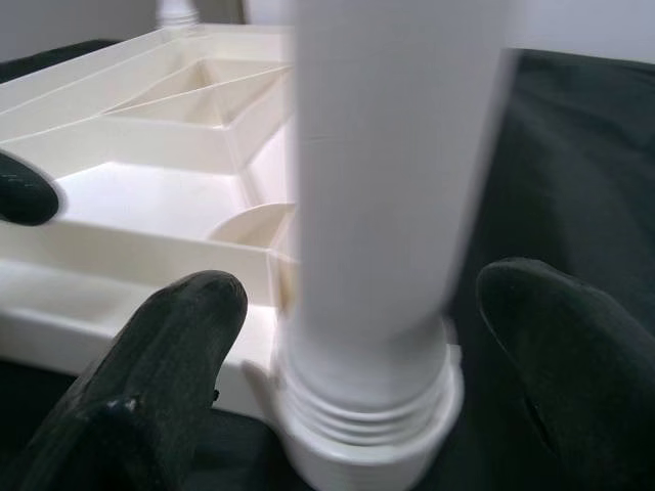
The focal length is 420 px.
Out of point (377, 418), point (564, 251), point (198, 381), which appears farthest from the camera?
point (564, 251)

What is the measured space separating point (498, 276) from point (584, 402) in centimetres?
3.1

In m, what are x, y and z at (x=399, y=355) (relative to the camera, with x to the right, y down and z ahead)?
(0.018, 0.028, 0.102)

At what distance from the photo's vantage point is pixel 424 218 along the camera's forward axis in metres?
0.083

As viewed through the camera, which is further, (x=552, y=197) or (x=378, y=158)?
(x=552, y=197)

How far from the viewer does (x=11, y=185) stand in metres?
0.132

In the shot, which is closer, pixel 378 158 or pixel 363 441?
pixel 378 158

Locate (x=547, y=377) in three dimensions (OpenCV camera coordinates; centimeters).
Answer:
(3.9, 2.5, 7.4)

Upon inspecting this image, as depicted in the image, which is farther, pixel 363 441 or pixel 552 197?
pixel 552 197

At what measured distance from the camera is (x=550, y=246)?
25.4 centimetres

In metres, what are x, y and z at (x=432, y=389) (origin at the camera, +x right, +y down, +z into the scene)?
(0.029, 0.042, 0.115)

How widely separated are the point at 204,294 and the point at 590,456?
0.070 meters

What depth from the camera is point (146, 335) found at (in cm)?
6.6

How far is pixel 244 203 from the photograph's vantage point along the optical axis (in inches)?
10.94

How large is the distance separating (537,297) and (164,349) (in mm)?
69

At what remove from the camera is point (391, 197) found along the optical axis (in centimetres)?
7.7

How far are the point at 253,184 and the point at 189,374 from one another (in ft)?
0.791

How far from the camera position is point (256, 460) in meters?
0.143

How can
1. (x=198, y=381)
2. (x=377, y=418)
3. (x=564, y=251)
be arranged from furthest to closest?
(x=564, y=251) → (x=377, y=418) → (x=198, y=381)

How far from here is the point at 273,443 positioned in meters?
0.148

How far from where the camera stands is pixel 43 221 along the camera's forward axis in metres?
0.141

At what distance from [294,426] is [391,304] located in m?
0.055

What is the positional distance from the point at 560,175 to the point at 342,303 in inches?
12.09
